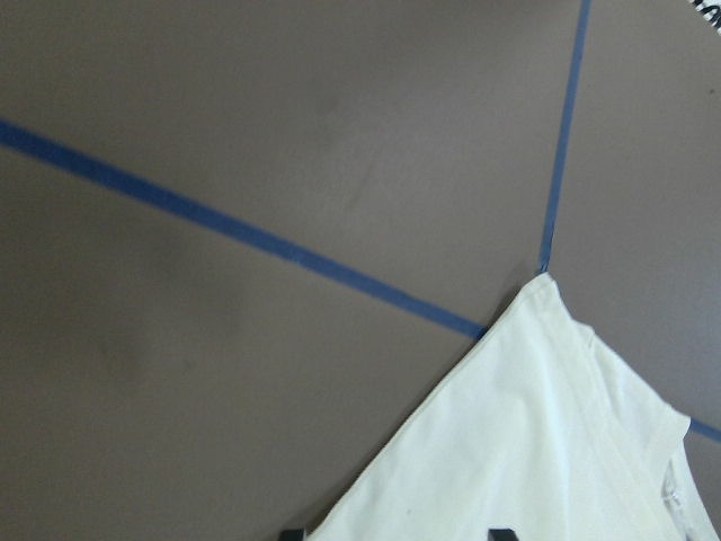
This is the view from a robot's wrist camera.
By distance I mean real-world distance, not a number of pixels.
<question>How far is point column 311, row 444 away from point column 643, row 195? Roughly is fine.</question>
<answer>roughly 29 cm</answer>
<question>How far is point column 681, row 497 away from point column 208, row 222? Roughly is fine.</question>
<answer>roughly 36 cm</answer>
<question>How far is point column 463, row 410 away from point column 201, row 23? Roughly is fine.</question>
<answer>roughly 22 cm</answer>
<question>Can you tell how far point column 681, row 497 is from the camera? Roughly is fine.</question>
<answer>I'd estimate 36 cm.</answer>
<question>If I'm looking through this camera, how far away is point column 311, row 444? Roughly is fine.</question>
<answer>Somewhere near 23 cm.</answer>
<question>From this vantage point, how far off is point column 201, row 23? Roughly is fine.</question>
<answer>It's 22 cm away.</answer>
<question>how far away is point column 208, row 222 from the camera in this shot
Roughly is fine.</question>
<answer>It's roughly 21 cm from the lens.</answer>
